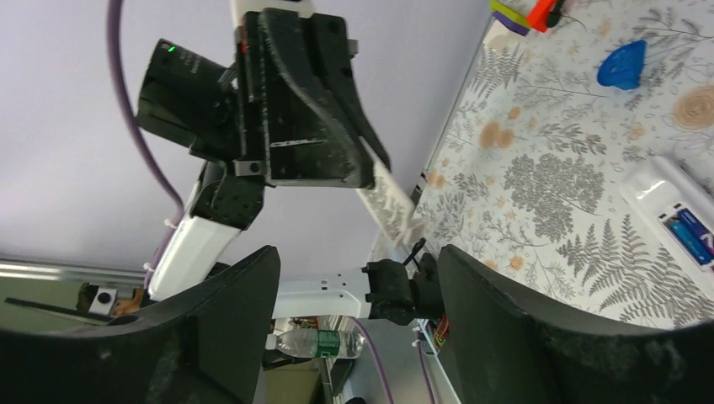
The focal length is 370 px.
How far should the end effector advance along its axis to be level with the blue battery located at (695,244)? Answer in a sentence.
=> Along the gripper's pointing direction, the blue battery located at (695,244) lies ahead of the fingertips by 8.1 cm.
To center the gripper on the blue battery located at (695,244), go left or right? Answer in a sentence.
=> To line up with the blue battery located at (695,244), the gripper must shift right.
